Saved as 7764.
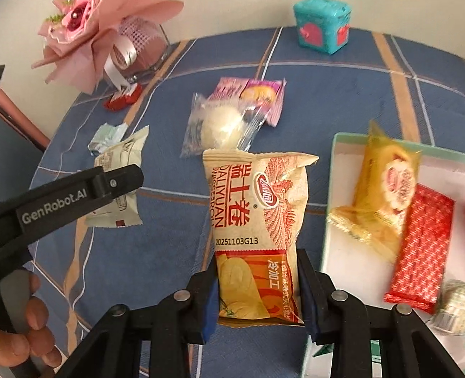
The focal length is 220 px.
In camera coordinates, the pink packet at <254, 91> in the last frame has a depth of 24.0 cm.
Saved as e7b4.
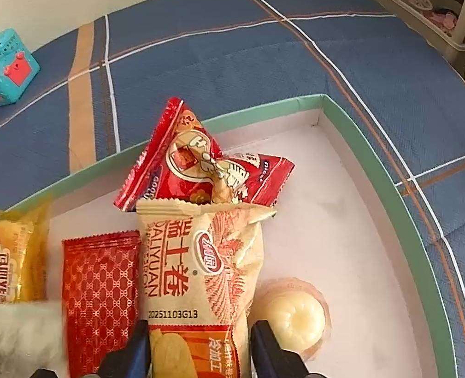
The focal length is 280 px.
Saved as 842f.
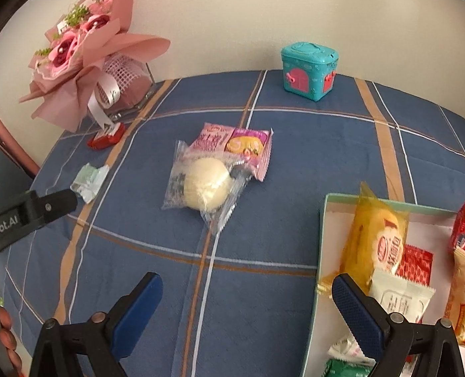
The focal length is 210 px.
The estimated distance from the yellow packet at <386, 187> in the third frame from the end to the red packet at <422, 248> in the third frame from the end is 7.3 cm.
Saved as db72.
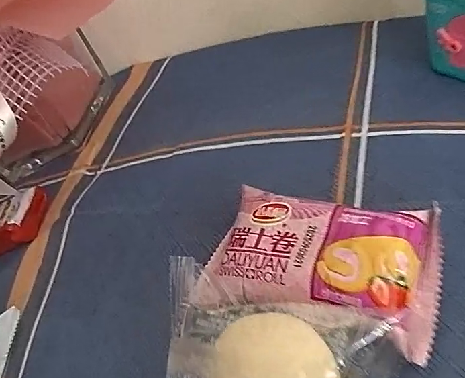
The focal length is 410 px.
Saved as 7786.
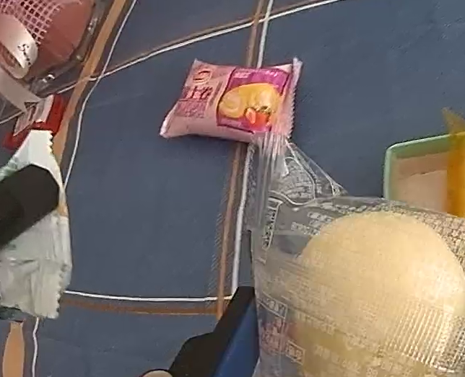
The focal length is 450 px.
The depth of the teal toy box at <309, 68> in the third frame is 25.5 cm.
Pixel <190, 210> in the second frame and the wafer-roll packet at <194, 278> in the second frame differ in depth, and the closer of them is the wafer-roll packet at <194, 278> in the second frame.
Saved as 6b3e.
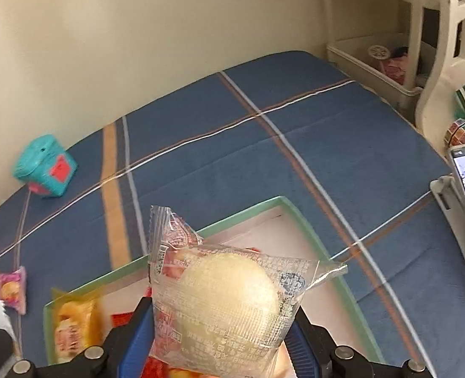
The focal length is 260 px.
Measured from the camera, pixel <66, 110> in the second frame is 24.0 cm away.
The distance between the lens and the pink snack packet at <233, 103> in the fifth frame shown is 28.5 cm.
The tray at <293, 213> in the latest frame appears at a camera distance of 22.9 cm.
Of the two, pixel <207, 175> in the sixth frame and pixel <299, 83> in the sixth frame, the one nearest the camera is pixel <207, 175> in the sixth frame.
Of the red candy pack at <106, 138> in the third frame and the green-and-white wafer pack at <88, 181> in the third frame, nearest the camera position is the green-and-white wafer pack.
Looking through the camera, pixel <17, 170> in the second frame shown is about 21.4 cm away.
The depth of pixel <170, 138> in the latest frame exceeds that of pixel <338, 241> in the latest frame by 13.9 cm.
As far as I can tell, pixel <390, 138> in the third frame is 23.2 cm from the camera.
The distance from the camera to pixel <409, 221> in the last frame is 22.7 cm.
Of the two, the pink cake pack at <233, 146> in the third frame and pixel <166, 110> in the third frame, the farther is pixel <166, 110> in the third frame.
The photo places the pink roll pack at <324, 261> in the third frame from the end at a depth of 15.4 cm.
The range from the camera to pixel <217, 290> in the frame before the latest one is 27.0 cm.
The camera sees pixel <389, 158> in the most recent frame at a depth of 27.8 cm.
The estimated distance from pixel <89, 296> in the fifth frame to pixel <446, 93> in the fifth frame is 29.3 cm.
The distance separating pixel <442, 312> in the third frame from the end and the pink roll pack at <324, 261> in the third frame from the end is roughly 5.7 cm.
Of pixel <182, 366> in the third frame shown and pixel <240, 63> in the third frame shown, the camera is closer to pixel <182, 366> in the third frame shown.
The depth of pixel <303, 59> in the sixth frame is 45.4 cm.
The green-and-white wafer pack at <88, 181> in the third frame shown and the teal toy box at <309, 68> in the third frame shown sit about 37.9 cm from each other.
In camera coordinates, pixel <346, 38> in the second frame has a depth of 26.5 cm.
